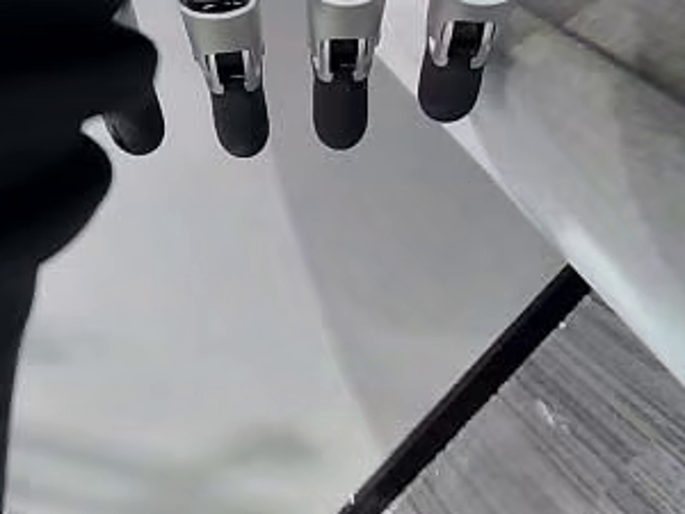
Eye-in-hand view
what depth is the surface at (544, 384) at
around 72.4 cm
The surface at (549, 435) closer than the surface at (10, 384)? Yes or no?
no
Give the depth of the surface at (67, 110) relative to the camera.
around 5.9 cm
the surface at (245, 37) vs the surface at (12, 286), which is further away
the surface at (245, 37)
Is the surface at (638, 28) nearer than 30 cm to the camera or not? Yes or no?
yes
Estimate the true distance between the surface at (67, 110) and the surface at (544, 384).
around 71.1 cm
